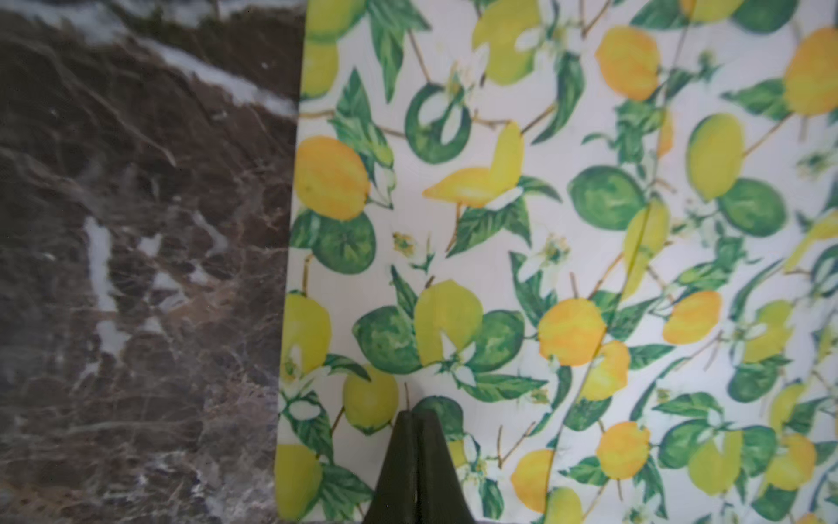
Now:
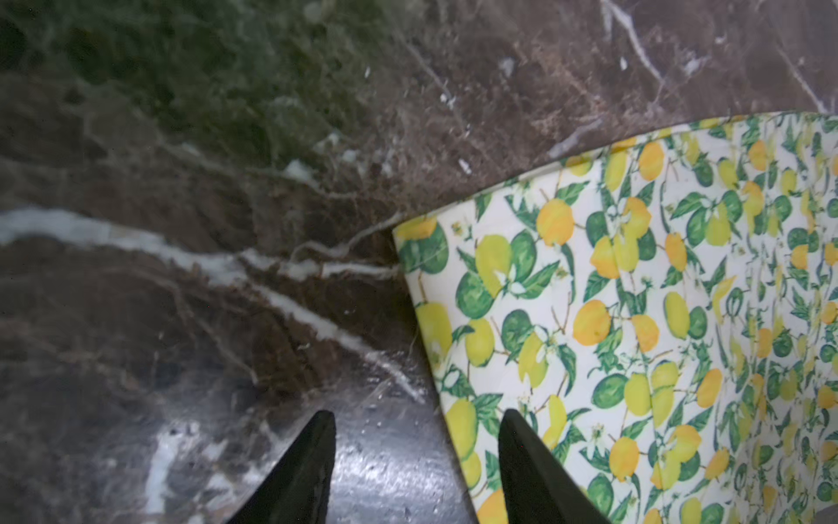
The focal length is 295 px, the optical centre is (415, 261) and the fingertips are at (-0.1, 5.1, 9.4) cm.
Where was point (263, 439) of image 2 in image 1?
[201, 233]
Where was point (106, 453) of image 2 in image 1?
[42, 247]
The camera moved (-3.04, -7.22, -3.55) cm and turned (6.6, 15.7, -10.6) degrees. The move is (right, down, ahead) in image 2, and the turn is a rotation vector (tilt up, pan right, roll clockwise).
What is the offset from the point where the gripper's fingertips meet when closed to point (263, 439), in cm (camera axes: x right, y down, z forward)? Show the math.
Match in image 1: (201, 233)
Lens distortion: small
With the camera's turn undone = (201, 233) rotated by (-6.6, -15.7, 10.6) degrees = (57, 205)
Shift in y = 205 − 439 = -234 px
Pixels from centre = 205 − 261 = -56 px
Depth = (focal length × move down − pixels from centre × move ahead) ÷ shift = (295 × (-7.22) − (-56) × (-3.55)) ÷ (-234) = (-2129.9 − 198.8) ÷ (-234) = -2328.7 ÷ (-234) = 10.0 cm
Right of the camera ≈ -5.2 cm
Down from the camera ≈ 5.6 cm
From the fingertips = (right, down, depth) − fingertips = (-5.2, 5.6, 10.0) − (-0.1, 5.1, 9.4) = (-5.1, 0.5, 0.6) cm
Is that point where the fingertips would close? no
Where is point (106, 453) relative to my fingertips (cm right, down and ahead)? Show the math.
Match in image 1: (42, 247)
Lens distortion: small
With the camera's turn undone = (42, 247) rotated by (-6.6, -15.7, 10.6) degrees = (-265, 165)
Shift in x = -265 − 106 = -371 px
Pixels from centre = -265 − 415 = -680 px
Depth = (focal length × move right − pixels from centre × move ahead) ÷ shift = (295 × (-3.04) − (-680) × (-3.55)) ÷ (-371) = (-896.8 − 2414) ÷ (-371) = -3310.8 ÷ (-371) = 8.9 cm
Right of the camera ≈ -9.4 cm
Down from the camera ≈ 5.5 cm
From the fingertips = (right, down, depth) − fingertips = (-9.4, 5.5, 8.9) − (-0.1, 5.1, 9.4) = (-9.3, 0.4, -0.5) cm
Is that point where the fingertips would close? no
